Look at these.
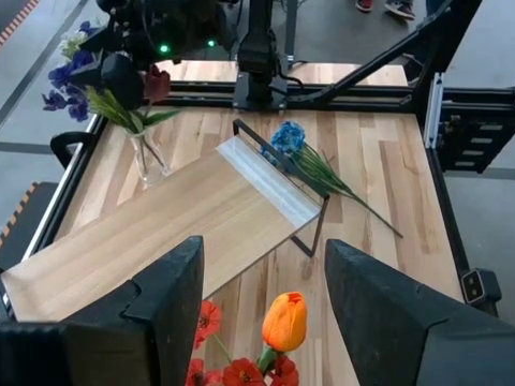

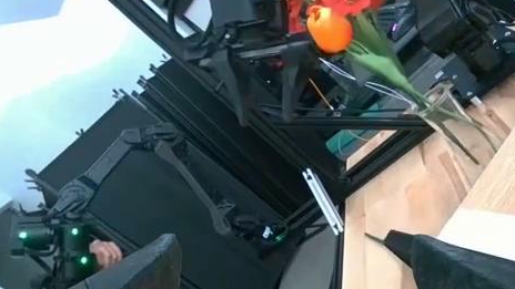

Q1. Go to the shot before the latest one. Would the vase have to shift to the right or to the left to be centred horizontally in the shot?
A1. right

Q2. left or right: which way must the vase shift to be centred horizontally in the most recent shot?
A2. left

